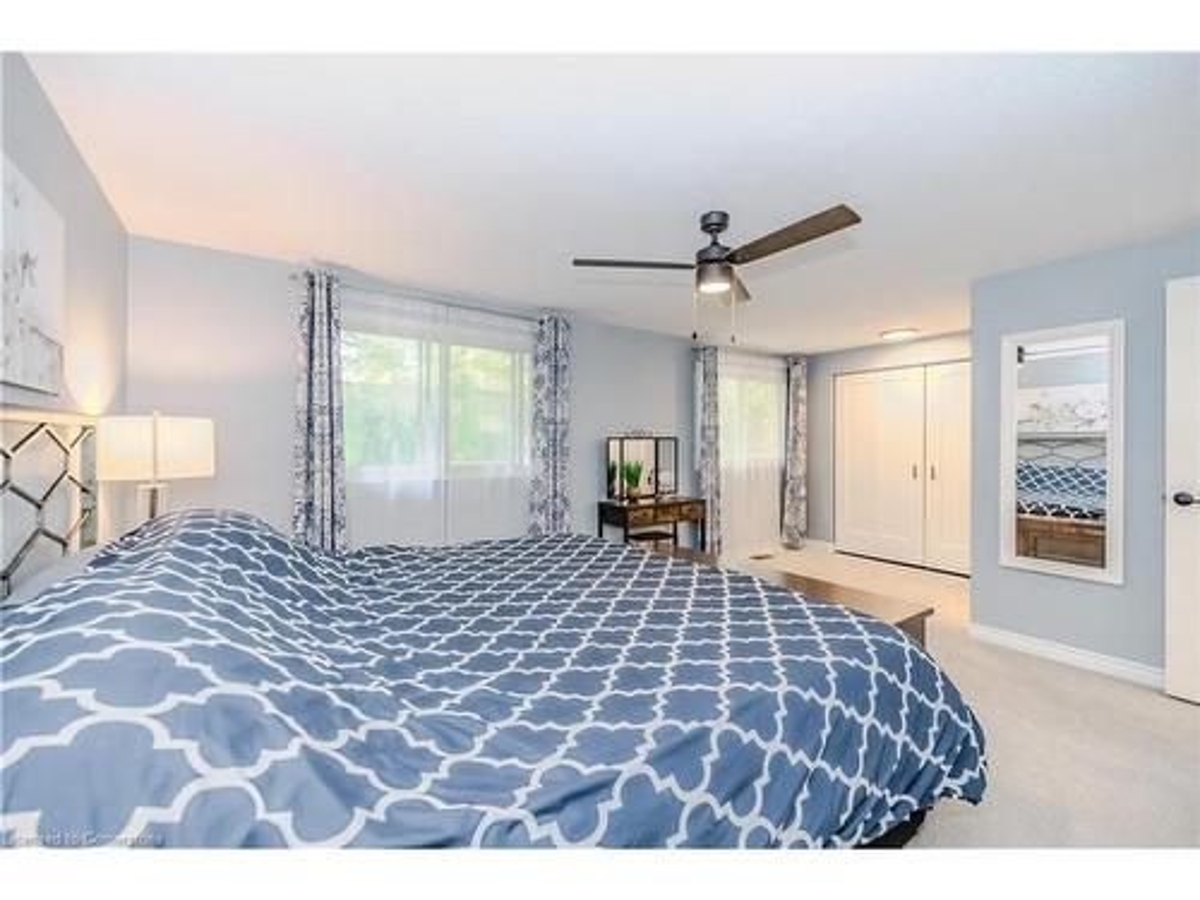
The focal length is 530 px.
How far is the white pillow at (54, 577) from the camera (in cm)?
132.0
